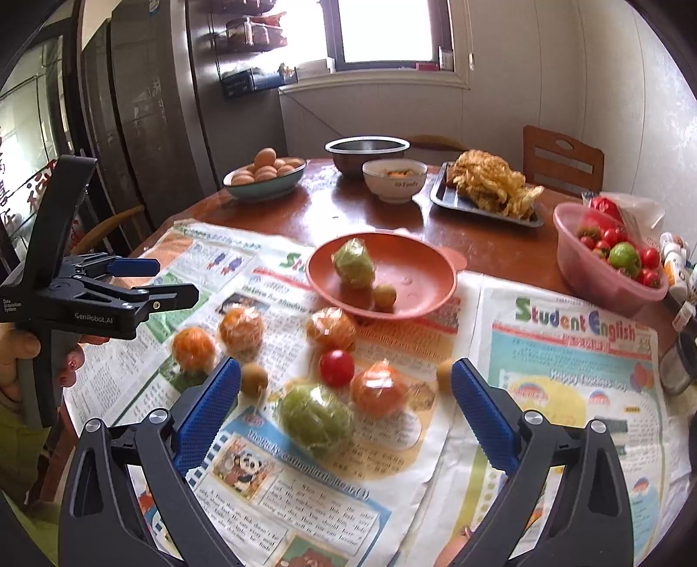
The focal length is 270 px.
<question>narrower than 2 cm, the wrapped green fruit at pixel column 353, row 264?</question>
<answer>No.</answer>
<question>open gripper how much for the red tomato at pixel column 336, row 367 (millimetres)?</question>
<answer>About 27 mm.</answer>
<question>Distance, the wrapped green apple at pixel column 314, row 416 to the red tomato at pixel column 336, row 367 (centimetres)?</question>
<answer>About 5.0 cm.</answer>
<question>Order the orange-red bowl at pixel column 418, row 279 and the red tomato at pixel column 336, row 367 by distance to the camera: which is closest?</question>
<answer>The red tomato.</answer>
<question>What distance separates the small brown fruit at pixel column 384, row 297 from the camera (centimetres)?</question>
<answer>About 24.5 cm.</answer>
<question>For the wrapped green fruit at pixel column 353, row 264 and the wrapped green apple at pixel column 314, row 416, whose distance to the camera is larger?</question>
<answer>The wrapped green fruit.</answer>
